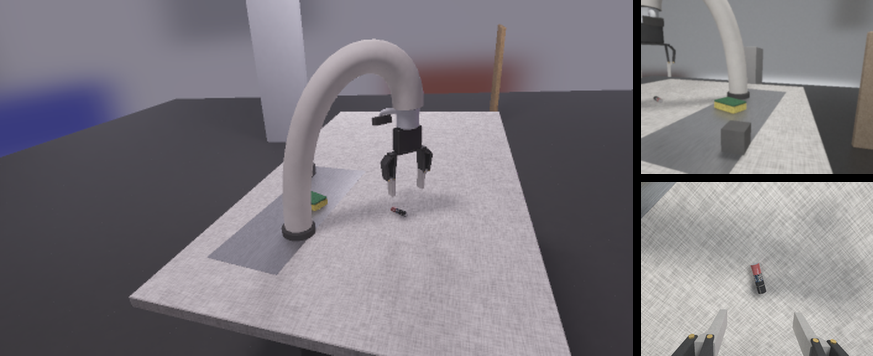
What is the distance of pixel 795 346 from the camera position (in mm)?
277

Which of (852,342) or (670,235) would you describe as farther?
(852,342)

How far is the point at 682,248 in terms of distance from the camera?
0.235 metres

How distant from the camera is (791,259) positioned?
23.9 centimetres

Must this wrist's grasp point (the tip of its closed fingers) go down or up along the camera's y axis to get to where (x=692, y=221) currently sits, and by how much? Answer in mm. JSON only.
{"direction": "up", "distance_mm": 132}

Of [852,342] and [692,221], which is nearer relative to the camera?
[692,221]

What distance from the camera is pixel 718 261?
0.785 feet

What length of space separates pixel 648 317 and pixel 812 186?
0.350 meters

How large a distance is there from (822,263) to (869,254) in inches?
3.00

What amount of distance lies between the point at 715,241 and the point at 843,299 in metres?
0.239

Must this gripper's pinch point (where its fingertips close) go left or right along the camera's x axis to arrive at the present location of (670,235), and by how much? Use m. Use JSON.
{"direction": "left", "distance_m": 0.140}

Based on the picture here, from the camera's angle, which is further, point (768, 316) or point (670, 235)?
point (768, 316)

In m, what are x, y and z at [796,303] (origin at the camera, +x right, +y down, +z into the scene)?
(0.069, 0.061, 0.257)

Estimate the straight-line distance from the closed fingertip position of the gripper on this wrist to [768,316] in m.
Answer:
0.094

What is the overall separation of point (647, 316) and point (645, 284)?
6.2 cm

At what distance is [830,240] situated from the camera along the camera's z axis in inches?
9.12

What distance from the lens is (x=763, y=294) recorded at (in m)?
0.253

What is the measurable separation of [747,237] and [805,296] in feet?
0.462

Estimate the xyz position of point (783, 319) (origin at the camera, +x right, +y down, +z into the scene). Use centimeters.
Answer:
(4.7, 9.1, 26.4)

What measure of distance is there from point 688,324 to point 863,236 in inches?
13.09

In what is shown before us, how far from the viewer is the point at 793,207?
0.723 feet

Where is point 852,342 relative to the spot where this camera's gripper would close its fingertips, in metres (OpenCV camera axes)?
(0.176, 0.079, 0.101)

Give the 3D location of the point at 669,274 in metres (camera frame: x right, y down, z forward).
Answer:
(-0.147, 0.008, 0.244)

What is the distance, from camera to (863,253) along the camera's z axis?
0.776 ft

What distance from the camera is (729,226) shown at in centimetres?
22.7
